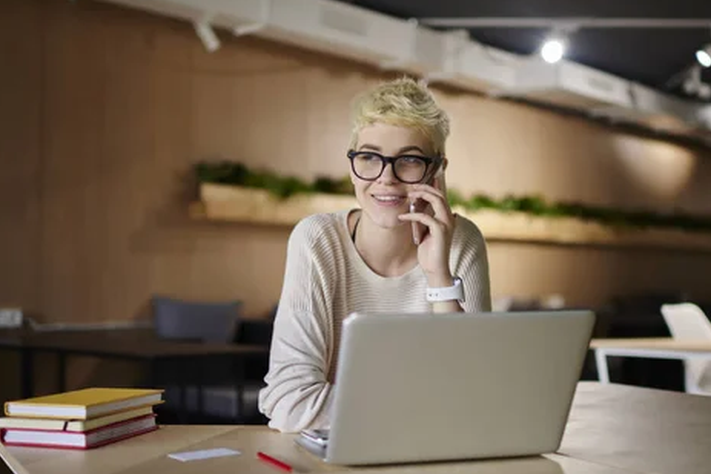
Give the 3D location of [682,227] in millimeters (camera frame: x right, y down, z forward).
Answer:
(3892, -110, 10742)

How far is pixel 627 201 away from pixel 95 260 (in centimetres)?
661

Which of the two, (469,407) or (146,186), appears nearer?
(469,407)

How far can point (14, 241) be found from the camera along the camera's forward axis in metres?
5.45

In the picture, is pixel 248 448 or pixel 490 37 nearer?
pixel 248 448

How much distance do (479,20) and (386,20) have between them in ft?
2.68

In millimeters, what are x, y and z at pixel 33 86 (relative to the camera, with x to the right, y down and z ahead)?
(-1981, -925, 5559)

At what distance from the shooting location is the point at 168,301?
601 cm

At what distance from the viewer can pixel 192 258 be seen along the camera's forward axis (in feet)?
20.8

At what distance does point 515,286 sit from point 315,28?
3.45 metres

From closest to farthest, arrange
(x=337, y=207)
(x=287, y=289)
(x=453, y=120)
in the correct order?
(x=287, y=289) < (x=337, y=207) < (x=453, y=120)

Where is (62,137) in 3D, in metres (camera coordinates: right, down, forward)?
(-1.84, -0.63, 5.68)

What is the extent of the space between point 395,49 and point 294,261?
18.0 feet

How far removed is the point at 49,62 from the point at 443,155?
4.23 meters

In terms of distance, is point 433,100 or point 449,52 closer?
point 433,100

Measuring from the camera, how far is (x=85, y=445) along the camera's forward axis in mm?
1570

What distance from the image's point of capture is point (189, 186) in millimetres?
6319

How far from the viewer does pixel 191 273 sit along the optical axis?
6.32m

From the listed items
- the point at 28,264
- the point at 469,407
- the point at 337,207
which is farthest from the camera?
the point at 337,207

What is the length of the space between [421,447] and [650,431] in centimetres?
59

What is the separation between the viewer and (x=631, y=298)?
9882mm

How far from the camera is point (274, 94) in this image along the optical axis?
22.4 ft

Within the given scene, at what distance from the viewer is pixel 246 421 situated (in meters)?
4.81
